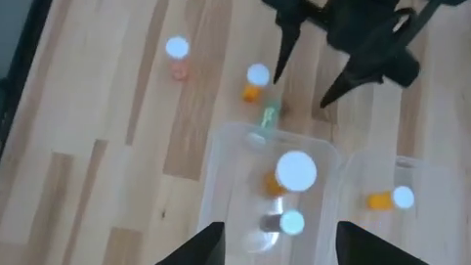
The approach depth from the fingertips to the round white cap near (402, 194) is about 23.8 cm.
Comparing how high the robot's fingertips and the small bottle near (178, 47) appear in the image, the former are lower.
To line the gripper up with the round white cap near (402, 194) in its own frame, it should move 17.4 cm to the right and 9.1 cm down.
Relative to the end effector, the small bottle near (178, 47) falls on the left.
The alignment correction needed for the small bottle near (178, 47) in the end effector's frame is 8.3 cm to the left and 6.8 cm up.
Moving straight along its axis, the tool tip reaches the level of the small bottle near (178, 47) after 28.9 cm.
